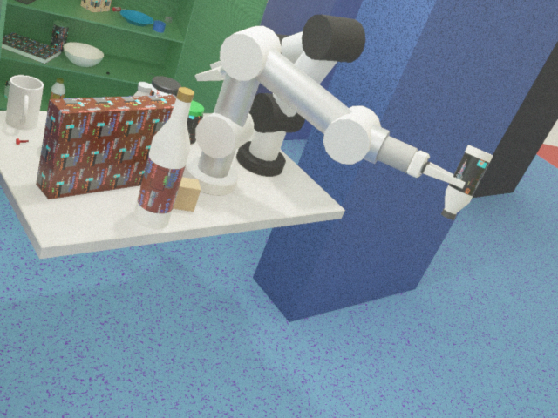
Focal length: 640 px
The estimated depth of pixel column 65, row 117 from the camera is 1.2 m.
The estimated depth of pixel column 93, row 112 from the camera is 1.2 m.
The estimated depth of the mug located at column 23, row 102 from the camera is 1.4 m.
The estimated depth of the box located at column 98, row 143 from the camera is 1.3 m.
